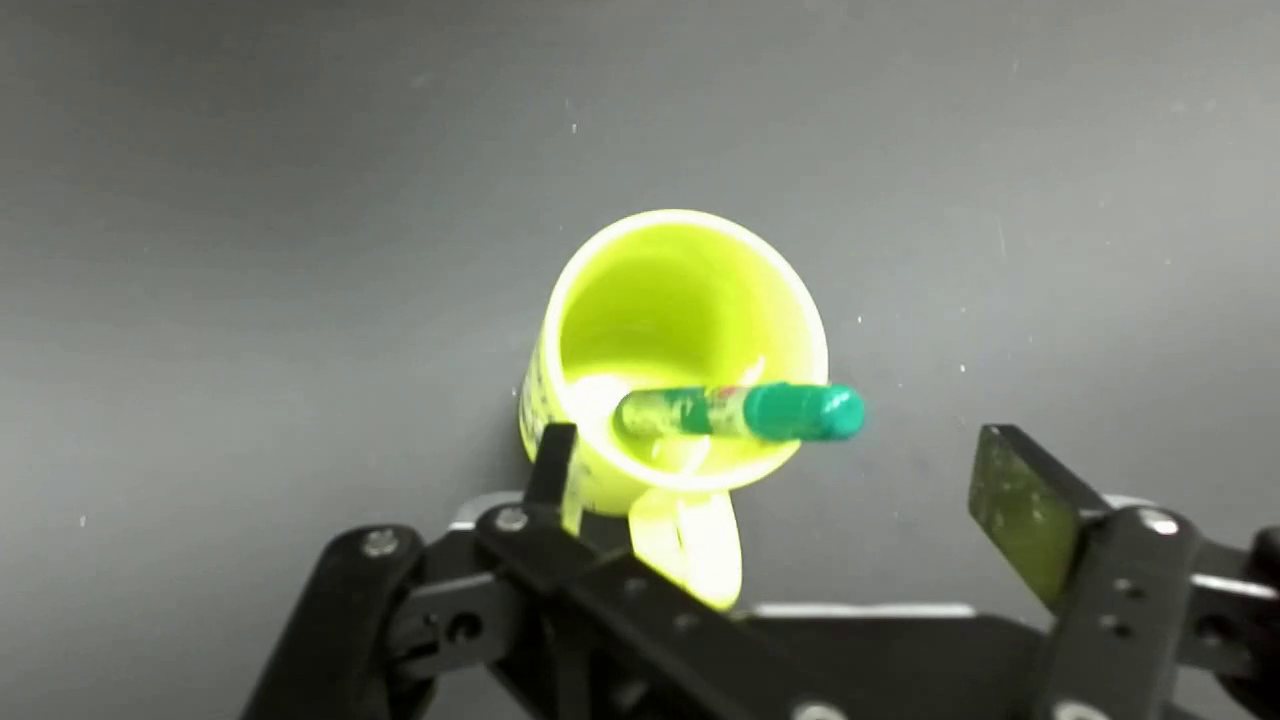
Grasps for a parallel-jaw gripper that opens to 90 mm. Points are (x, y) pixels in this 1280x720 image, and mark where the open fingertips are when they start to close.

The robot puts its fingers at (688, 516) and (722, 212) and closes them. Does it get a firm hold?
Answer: Yes

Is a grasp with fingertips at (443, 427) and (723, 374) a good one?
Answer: No

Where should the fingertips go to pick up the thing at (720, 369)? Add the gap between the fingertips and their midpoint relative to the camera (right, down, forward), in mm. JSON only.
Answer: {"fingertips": [[586, 237], [807, 468]], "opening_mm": 90, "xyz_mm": [14, -3, 207]}

